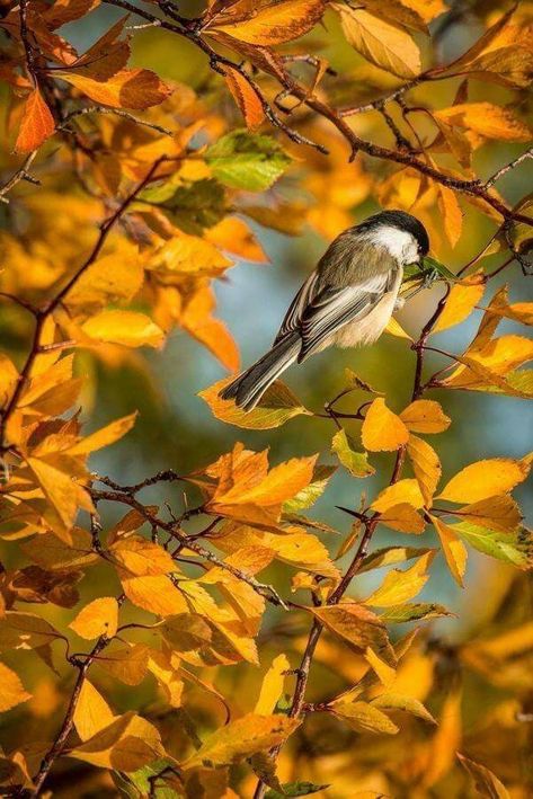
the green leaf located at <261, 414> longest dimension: 6.0 cm
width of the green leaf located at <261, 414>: 2.5 cm
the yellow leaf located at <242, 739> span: 5.8 cm
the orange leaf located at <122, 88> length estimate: 6.1 cm
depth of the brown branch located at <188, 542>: 76.4 cm
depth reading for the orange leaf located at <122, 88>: 80.0 cm
